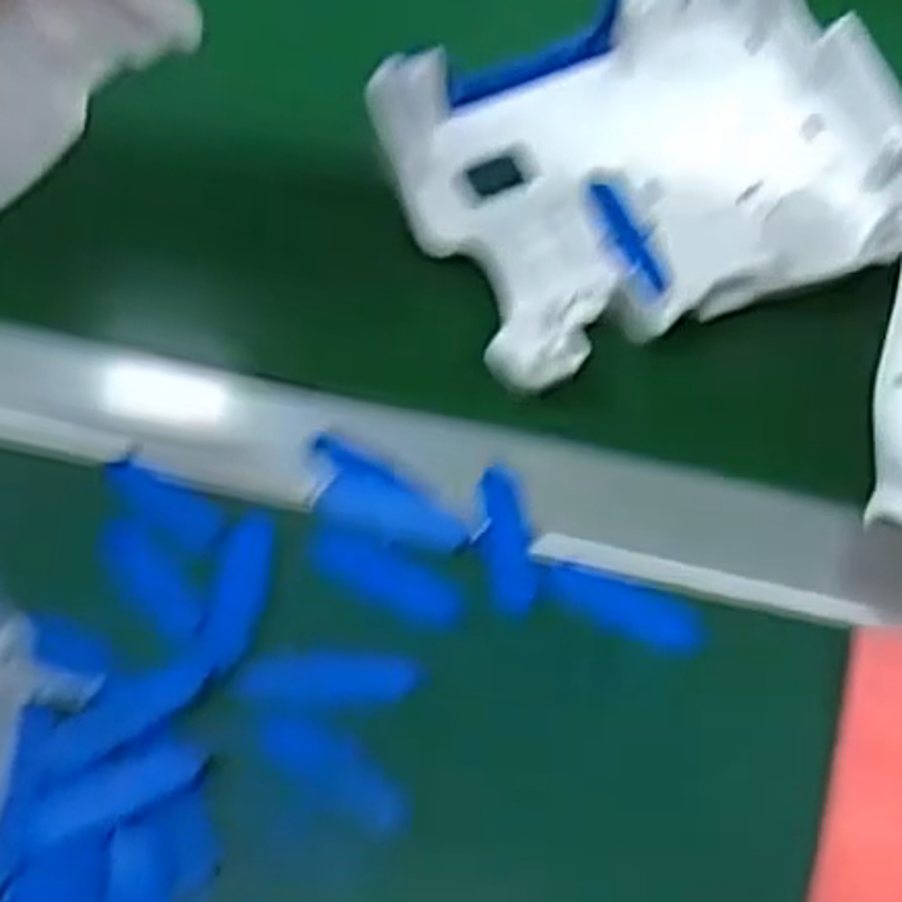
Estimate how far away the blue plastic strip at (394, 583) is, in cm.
41.6
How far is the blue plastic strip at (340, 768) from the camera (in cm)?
38.3
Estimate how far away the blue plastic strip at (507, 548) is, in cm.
42.4
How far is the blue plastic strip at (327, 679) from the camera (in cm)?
40.0
